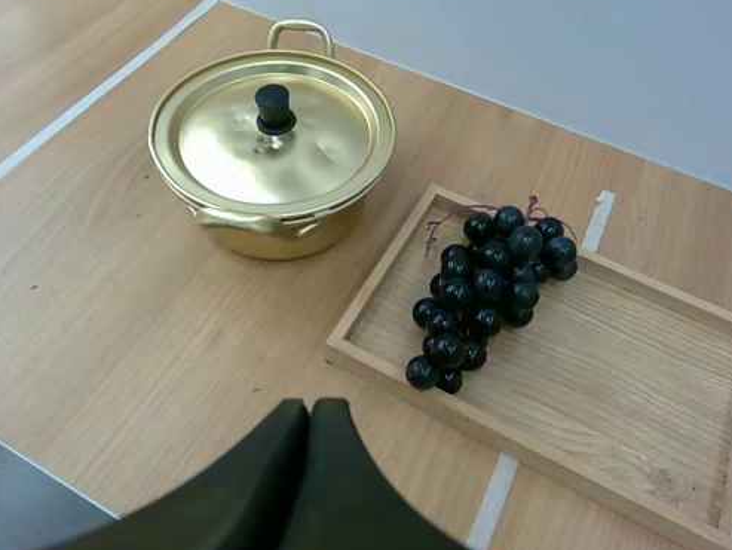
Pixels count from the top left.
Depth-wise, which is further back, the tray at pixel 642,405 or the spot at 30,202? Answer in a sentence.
As for the tray at pixel 642,405 and the spot at 30,202, the farther away is the spot at 30,202.
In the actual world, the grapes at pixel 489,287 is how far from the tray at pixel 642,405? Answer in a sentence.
Measured in 3D, the distance from the grapes at pixel 489,287 to the tray at pixel 642,405 is 12.9cm.
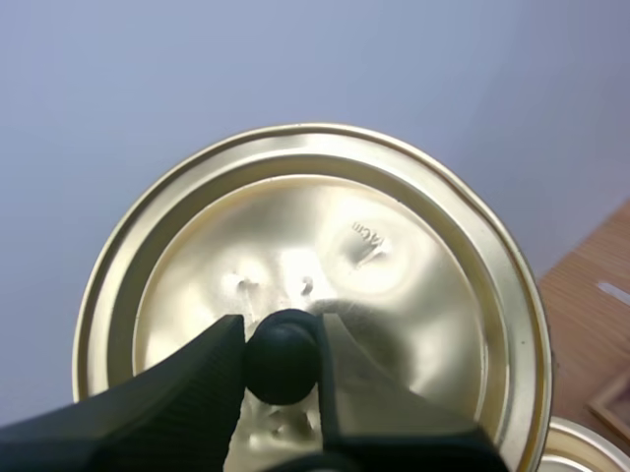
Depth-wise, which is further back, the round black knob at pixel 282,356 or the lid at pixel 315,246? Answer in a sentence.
As for the round black knob at pixel 282,356 and the lid at pixel 315,246, the farther away is the lid.
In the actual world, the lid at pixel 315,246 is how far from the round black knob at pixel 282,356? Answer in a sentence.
Measured in 3D, the distance from the lid at pixel 315,246 to the round black knob at pixel 282,356 is 4.7cm.
